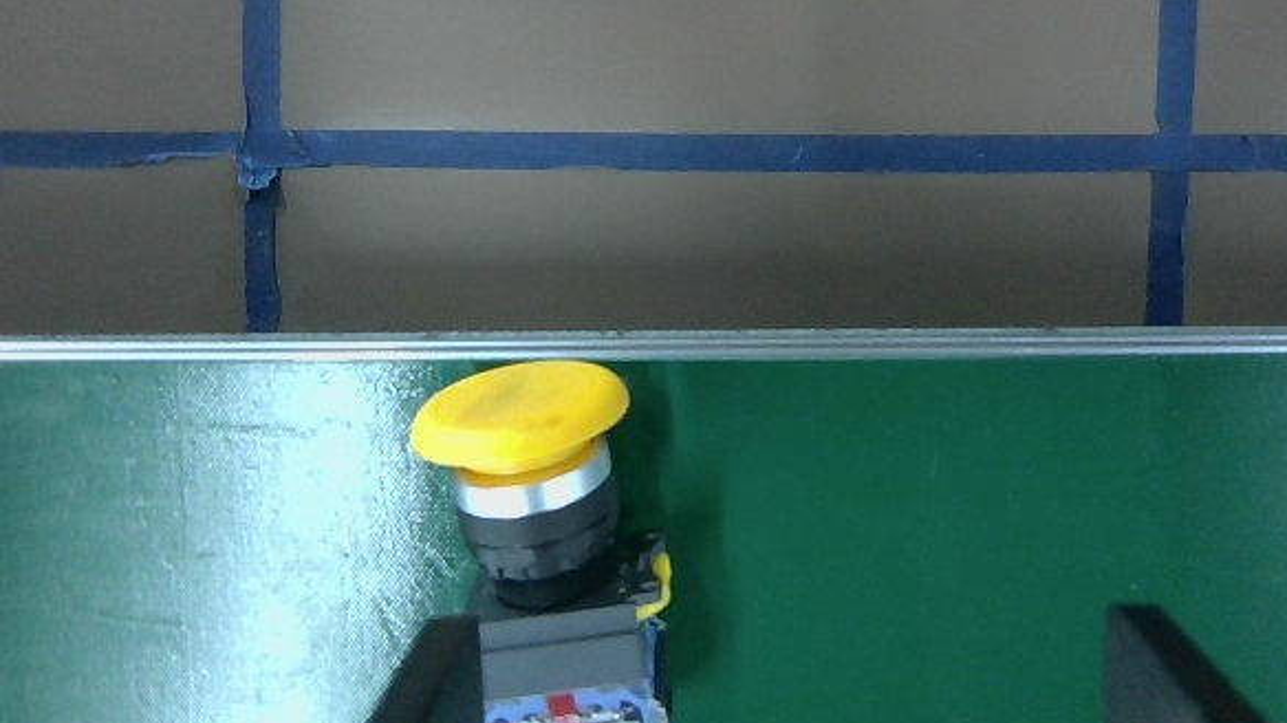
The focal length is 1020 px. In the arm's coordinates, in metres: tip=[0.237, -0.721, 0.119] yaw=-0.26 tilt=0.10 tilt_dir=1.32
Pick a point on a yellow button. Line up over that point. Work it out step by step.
Yellow button: pixel (516, 417)
Spot straight below the gripper: (768, 537)
Gap right in the picture ≈ -0.048 m
Gap up in the picture ≈ 0.029 m
Picture right, in the arm's axes = (cos(yaw), sin(yaw)) = (cos(-0.26), sin(-0.26)) = (0.966, -0.257)
Picture up, in the arm's axes = (-sin(yaw), cos(yaw)) = (0.257, 0.966)
Move = gap right × picture right + gap up × picture up = -0.048 × (0.966, -0.257) + 0.029 × (0.257, 0.966) = (-0.039, 0.040) m
Goal = tip + move = (0.237, -0.721) + (-0.039, 0.040) = (0.198, -0.681) m
Length of the move = √((-0.039)² + 0.040²) = 0.056 m
Already lined up (within 0.02 m)? 0.056 ≥ 0.02, so no
